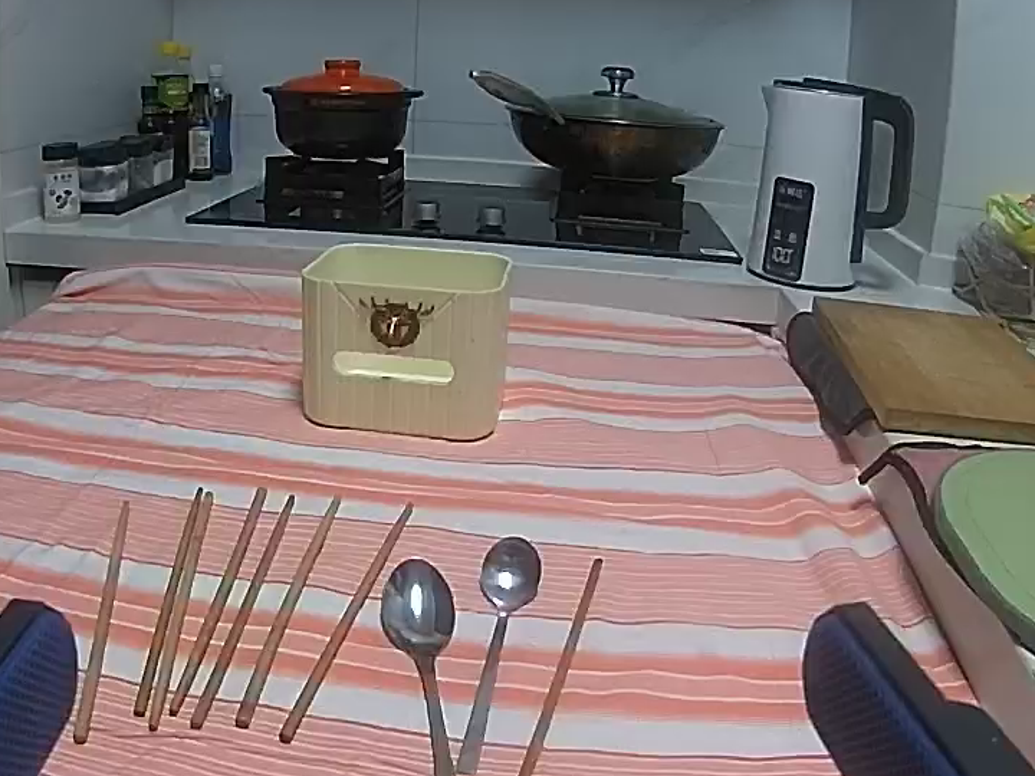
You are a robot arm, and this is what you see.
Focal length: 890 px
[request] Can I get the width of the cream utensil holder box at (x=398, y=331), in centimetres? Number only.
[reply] 16.0
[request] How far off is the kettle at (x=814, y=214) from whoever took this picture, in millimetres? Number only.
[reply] 950
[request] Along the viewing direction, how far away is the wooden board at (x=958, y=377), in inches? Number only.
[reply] 25.8
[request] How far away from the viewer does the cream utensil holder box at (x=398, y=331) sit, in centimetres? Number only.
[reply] 68.6
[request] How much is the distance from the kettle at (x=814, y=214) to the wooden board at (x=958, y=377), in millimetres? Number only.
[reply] 345
